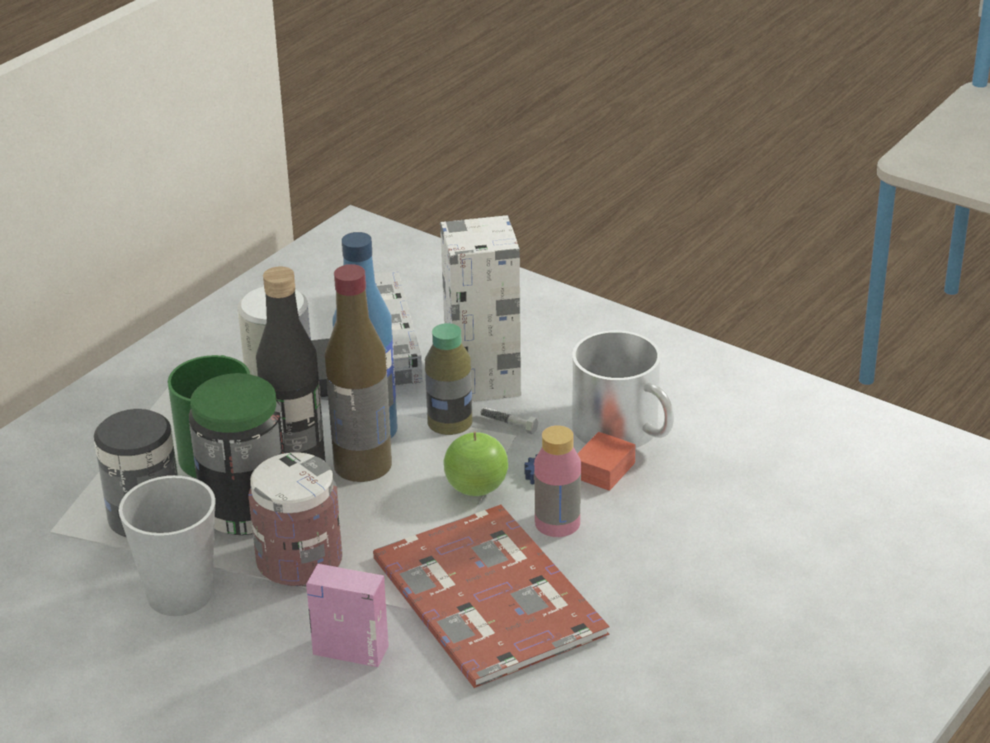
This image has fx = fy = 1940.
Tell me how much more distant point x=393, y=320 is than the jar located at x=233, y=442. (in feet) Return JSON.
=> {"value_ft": 1.1}
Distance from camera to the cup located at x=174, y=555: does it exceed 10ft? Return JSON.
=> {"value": false}
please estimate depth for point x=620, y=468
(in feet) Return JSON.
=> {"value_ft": 6.4}
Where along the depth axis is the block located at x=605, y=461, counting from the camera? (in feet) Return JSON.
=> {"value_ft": 6.4}
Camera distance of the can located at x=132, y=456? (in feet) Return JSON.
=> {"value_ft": 6.0}
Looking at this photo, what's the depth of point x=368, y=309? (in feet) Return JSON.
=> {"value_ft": 6.4}
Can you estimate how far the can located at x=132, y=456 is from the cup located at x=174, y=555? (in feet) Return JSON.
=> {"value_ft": 0.4}
